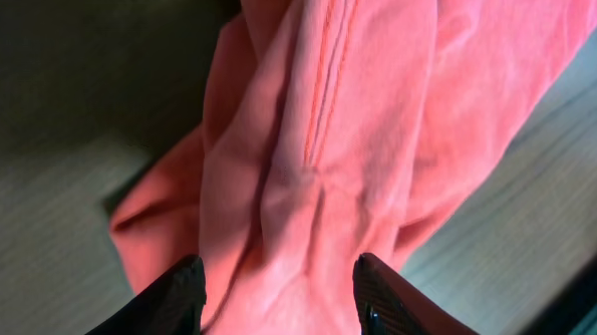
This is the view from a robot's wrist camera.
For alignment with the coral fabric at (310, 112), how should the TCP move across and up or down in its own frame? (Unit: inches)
right 0.4 inches and up 1.4 inches
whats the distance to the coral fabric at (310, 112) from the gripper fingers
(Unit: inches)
2.0 inches
